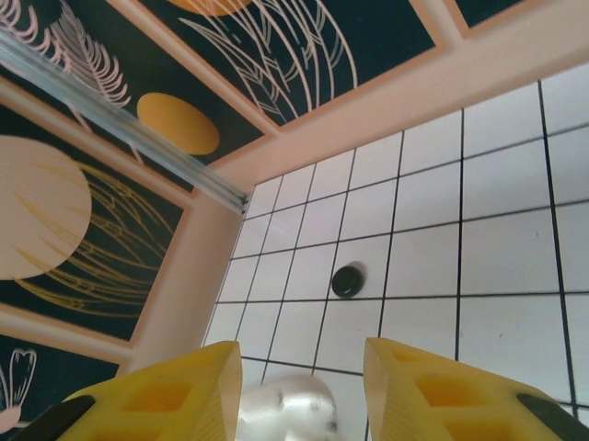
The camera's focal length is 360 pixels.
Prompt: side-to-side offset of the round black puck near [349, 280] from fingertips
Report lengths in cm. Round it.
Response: Right by 8 cm.

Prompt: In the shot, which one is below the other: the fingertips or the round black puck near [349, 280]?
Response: The fingertips.

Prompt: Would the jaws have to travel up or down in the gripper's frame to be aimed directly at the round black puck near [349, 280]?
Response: Down.

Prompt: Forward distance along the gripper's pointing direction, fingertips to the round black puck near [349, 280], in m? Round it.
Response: 0.37 m.

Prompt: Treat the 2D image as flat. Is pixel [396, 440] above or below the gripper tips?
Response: Below.

